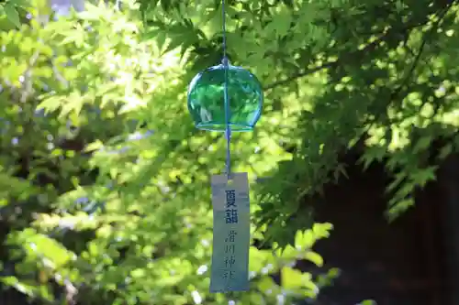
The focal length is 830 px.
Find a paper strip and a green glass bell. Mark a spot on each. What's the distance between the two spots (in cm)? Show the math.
Paper strip: pixel (230, 234), depth ~ 88.4 cm
Green glass bell: pixel (215, 101), depth ~ 91.9 cm
Offset in the image plane ~ 14.5 cm
Depth offset = 91.9 - 88.4 = 3.5 cm
Distance = sqrt(offset in the image plane**2 + depth offset**2) = sqrt(14.5**2 + 3.5**2) = 14.9 cm
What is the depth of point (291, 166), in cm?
103.2
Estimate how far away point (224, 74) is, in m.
0.919
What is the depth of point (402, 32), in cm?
104.4
